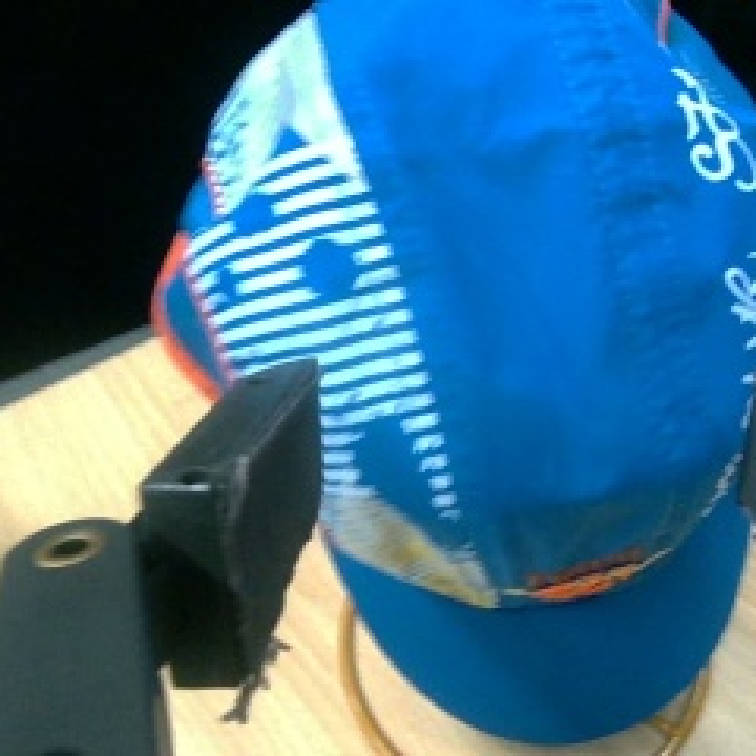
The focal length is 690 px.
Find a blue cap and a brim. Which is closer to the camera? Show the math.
Blue cap: at (492, 218), depth ~ 12.5 cm
Brim: at (552, 675), depth ~ 22.9 cm
Compare the depths: 12.5 < 22.9
Closer to the camera: blue cap
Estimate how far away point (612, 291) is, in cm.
12.6
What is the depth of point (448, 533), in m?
0.14
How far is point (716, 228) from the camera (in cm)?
13.0
